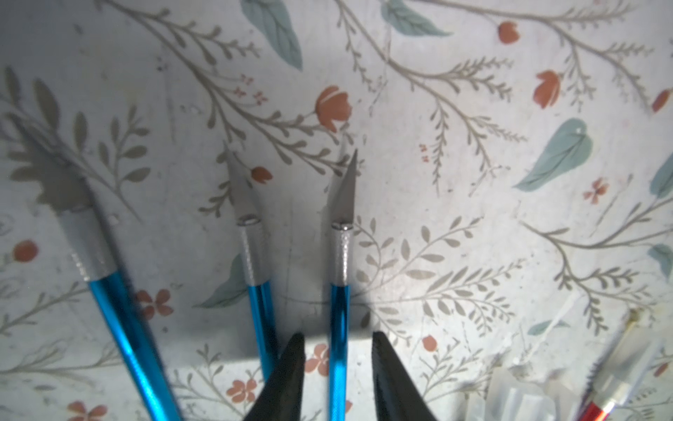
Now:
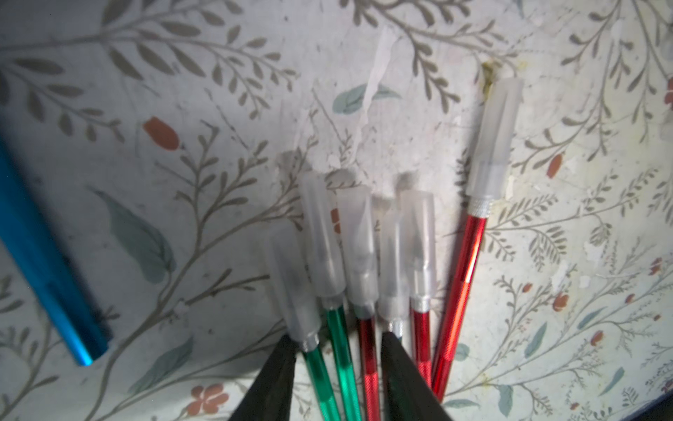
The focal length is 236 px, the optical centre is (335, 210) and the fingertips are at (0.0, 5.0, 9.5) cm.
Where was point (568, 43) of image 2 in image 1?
out of view
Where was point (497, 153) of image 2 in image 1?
[631, 376]
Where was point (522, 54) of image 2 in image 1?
[660, 303]
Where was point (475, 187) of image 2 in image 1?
[605, 390]
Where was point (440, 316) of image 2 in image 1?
out of view
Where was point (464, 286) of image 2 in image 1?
out of view
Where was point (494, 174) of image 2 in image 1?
[622, 388]
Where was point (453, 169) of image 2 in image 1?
[588, 368]
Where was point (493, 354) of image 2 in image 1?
out of view
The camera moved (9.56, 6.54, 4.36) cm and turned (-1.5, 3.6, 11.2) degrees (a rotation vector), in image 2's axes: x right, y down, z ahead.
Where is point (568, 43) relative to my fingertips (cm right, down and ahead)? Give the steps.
In image 1: out of view, so can't triangulate
Estimated depth ≈ 9.5 cm
Right of the camera ≈ 9.4 cm
Down from the camera ≈ -6.3 cm
Offset = (right, down, depth) - fingertips = (9.4, -6.3, 9.5) - (0.0, 5.0, 9.5) = (9.4, -11.3, 0.0) cm
Would the fingertips close on that exact spot? no
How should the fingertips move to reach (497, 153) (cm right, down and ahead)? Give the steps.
In image 1: (631, 376)
Lens distortion: small, but non-square pixels can throw off triangulation
Estimated depth ≈ 8.6 cm
Right of the camera ≈ 5.9 cm
Down from the camera ≈ -1.9 cm
Offset = (right, down, depth) - fingertips = (5.9, -1.9, 8.6) - (0.0, 5.0, 9.5) = (5.9, -6.9, -0.9) cm
Would the fingertips close on that exact spot? no
